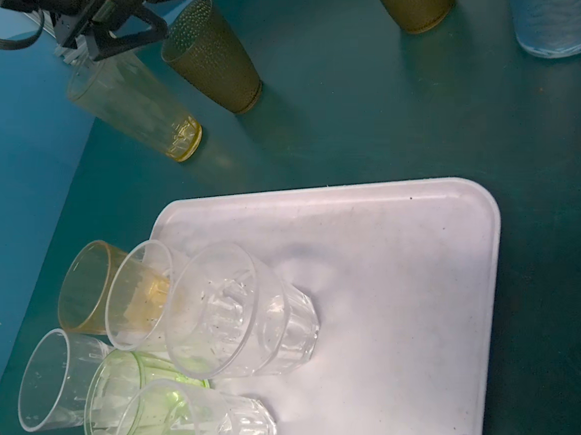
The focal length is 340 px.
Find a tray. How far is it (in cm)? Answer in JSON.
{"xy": [389, 250], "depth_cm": 26.0}
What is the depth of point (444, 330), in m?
0.222
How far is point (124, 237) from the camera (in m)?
0.500
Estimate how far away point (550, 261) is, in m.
0.204
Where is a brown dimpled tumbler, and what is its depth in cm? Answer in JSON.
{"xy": [202, 50], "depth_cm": 34.5}
